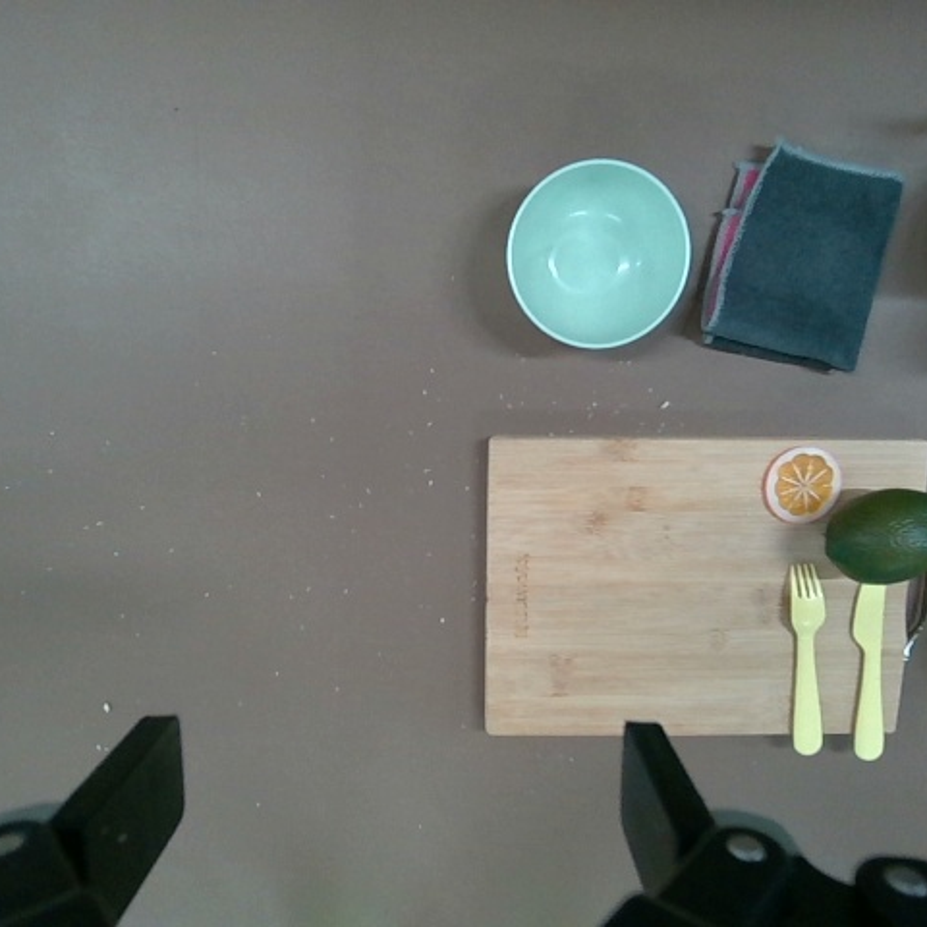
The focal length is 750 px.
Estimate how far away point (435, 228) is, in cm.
53.4
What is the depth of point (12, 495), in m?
0.570
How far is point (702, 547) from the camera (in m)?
0.562
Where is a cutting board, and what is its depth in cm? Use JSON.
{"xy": [640, 555], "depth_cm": 56.3}
